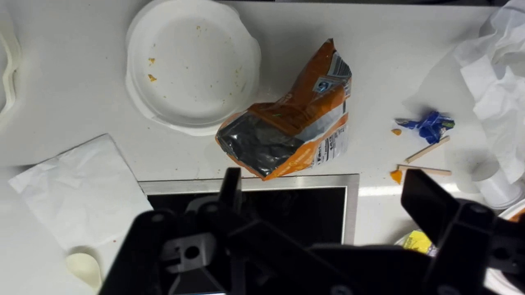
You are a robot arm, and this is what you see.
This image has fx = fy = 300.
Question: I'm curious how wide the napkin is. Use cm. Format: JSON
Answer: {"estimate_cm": 12.8}

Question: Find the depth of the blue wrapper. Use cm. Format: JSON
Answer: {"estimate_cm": 37.8}

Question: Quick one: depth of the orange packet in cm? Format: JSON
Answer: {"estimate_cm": 23.9}

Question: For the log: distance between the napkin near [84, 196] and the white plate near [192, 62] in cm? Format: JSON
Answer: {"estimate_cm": 20.8}

